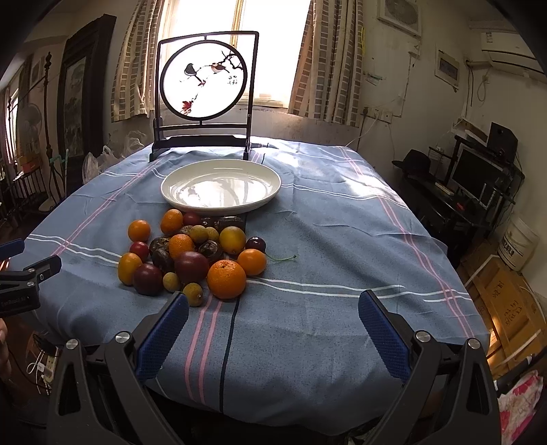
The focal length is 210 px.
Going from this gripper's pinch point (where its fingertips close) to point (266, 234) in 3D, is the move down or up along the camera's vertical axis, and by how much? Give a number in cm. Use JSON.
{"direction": "up", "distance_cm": 3.4}

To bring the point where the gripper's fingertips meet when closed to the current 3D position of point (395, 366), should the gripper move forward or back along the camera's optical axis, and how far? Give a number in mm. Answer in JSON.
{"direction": "back", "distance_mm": 67}

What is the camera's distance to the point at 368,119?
117.3 centimetres

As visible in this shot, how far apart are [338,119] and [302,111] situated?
22.0 centimetres

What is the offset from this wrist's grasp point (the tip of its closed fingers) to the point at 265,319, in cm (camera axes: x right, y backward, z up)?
(-1.1, -7.3, -5.1)

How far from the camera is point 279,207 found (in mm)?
394

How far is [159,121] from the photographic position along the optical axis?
603 mm

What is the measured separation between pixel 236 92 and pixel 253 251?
595 millimetres

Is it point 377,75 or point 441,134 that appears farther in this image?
point 441,134

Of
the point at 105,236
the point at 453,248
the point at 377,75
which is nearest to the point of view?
the point at 105,236

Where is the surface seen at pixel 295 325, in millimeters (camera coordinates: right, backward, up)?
(21, -202, -95)

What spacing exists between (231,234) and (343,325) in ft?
0.604

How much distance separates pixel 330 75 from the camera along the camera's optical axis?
92.4 cm

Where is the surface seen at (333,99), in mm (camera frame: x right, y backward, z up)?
(338, -1006, 771)

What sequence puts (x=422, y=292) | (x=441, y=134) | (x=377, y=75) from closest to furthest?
1. (x=422, y=292)
2. (x=377, y=75)
3. (x=441, y=134)

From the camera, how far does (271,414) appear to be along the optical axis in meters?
0.141

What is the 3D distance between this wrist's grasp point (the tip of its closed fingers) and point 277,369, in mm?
91

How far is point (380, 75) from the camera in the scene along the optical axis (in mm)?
980

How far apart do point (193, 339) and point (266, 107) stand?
1.374 metres

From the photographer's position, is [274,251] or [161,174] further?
[161,174]

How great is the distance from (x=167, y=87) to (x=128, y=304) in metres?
0.698

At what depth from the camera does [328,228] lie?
14.43 inches

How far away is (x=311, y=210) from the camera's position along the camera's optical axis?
41.6 centimetres

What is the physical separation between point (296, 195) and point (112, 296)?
403 millimetres

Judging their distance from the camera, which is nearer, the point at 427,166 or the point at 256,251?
the point at 256,251

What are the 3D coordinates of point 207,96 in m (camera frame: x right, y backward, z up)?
(-0.226, -0.576, 0.459)

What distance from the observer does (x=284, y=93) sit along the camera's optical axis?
45.78 inches
